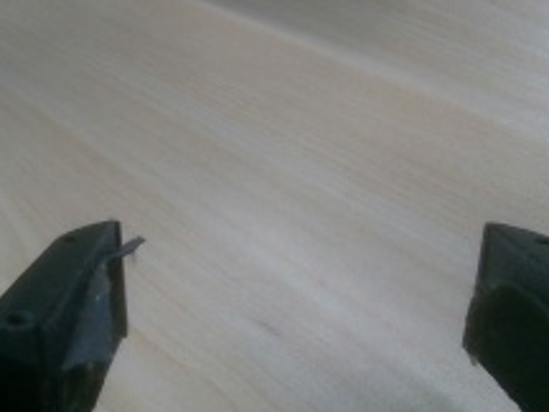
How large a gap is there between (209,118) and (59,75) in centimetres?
7.6

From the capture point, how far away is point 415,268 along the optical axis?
0.501 feet

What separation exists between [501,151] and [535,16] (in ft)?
0.216

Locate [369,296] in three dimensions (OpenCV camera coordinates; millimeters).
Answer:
(26, 24, 150)

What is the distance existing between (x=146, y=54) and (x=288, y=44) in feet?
0.193

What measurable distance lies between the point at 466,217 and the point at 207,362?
0.272ft

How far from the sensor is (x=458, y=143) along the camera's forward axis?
17.5 cm

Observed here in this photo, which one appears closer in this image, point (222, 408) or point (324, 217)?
point (222, 408)

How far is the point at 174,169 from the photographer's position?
0.187 metres

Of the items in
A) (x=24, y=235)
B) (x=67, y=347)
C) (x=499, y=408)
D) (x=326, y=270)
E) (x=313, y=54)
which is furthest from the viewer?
(x=313, y=54)

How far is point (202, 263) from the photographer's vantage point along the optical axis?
164 mm

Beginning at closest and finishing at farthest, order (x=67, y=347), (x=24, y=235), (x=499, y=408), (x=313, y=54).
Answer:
1. (x=67, y=347)
2. (x=499, y=408)
3. (x=24, y=235)
4. (x=313, y=54)

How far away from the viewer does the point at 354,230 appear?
0.162 metres

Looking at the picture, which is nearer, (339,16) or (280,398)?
(280,398)

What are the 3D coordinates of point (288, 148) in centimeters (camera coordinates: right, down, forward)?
(0.4, -1.9, 18.4)

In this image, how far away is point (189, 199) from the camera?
0.585 feet

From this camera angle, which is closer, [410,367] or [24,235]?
[410,367]

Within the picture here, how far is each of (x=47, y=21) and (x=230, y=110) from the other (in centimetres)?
11.5

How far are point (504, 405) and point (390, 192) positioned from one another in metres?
0.067

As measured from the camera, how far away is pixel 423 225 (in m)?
0.160

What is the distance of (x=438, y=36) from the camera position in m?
0.205

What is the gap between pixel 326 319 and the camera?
0.148 m

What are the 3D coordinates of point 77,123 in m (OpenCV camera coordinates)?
(-0.075, -0.032, 0.208)
